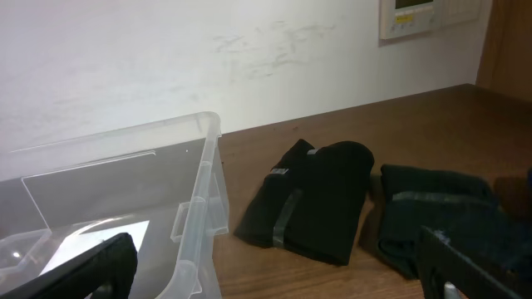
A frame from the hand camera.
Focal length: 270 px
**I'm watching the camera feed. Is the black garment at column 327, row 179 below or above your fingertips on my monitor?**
Above.

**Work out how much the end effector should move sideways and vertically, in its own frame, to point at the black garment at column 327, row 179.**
Right 7.8 centimetres, down 10.3 centimetres.

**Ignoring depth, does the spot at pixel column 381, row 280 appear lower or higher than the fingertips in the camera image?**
Lower.

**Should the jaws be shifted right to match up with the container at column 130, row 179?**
No.

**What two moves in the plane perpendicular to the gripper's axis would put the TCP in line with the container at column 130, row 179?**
Left 19.3 centimetres, down 13.0 centimetres.

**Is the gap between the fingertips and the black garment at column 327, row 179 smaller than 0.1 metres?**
No.

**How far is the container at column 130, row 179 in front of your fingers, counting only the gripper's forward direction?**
25.9 centimetres.

